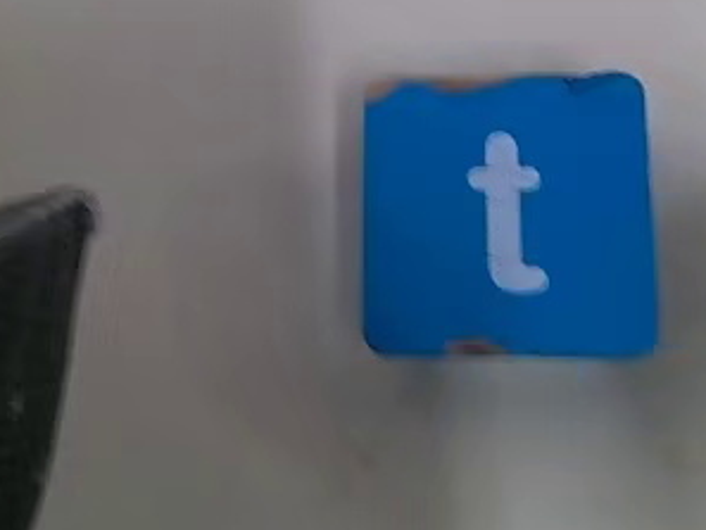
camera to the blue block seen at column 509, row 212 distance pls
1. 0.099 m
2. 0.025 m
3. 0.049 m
1
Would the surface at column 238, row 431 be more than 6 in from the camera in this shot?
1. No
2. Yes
1
